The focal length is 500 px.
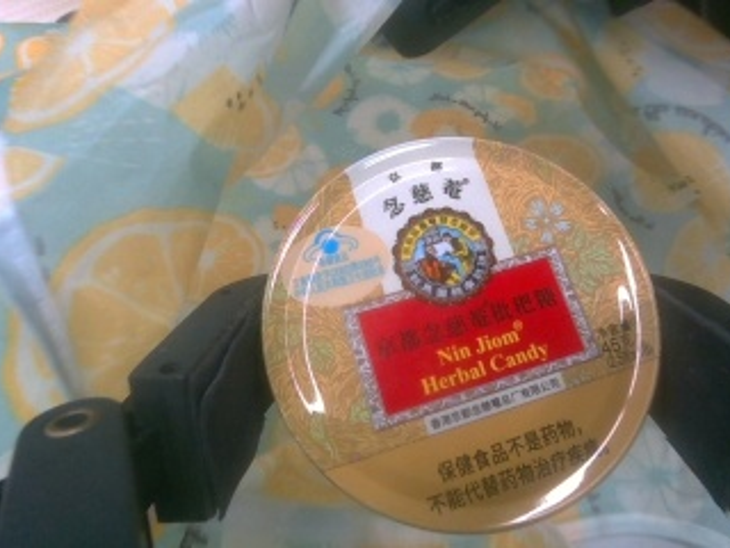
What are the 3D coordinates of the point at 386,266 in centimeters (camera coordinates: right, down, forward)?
(0.4, -0.1, 7.6)

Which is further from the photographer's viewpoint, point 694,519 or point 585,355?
point 694,519

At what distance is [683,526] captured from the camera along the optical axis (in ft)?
0.602

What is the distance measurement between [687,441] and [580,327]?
27mm

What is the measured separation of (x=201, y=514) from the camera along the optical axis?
6.9 cm

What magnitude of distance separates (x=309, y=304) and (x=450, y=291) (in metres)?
0.022

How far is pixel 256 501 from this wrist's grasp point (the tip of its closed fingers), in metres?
0.126

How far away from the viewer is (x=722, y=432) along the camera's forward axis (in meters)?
0.067

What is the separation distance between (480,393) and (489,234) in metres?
0.024

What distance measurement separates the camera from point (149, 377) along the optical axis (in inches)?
2.57

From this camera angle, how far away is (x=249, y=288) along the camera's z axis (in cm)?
8.9

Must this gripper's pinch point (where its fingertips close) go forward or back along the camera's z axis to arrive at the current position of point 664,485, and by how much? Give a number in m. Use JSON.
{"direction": "forward", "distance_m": 0.080}

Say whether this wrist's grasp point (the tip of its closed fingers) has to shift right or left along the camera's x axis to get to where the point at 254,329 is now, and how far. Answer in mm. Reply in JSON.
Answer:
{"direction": "left", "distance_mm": 37}

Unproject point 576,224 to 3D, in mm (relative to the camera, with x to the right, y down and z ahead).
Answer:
(34, -8, 76)

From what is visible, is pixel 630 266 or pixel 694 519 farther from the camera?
pixel 694 519

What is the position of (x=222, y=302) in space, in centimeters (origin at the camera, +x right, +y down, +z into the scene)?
(-2.4, 0.5, 8.6)

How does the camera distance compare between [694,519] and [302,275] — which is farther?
[694,519]

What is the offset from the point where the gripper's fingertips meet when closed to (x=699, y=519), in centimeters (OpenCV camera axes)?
(11.2, 8.9, 7.0)

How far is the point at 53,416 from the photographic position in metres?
0.065

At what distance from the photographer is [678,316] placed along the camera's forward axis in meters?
0.076

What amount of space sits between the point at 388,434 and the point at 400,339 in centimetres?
1.4

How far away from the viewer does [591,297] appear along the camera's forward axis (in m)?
0.074

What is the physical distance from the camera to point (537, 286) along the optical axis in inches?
2.92

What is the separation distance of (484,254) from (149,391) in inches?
1.98

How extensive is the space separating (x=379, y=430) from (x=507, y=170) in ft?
0.148
